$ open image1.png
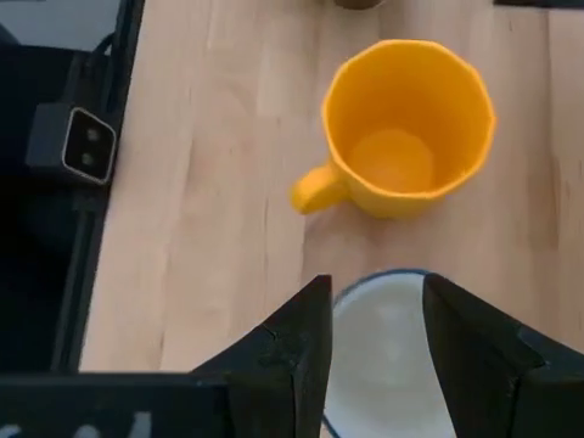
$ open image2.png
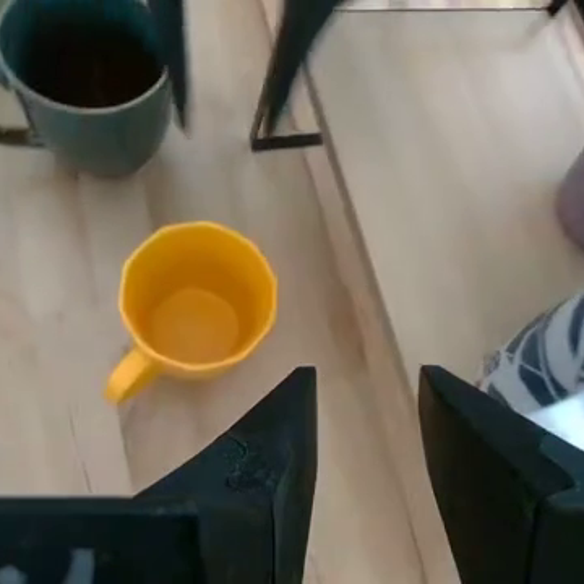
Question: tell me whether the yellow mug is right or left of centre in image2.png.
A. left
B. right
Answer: A. left

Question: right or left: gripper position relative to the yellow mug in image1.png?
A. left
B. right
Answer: A. left

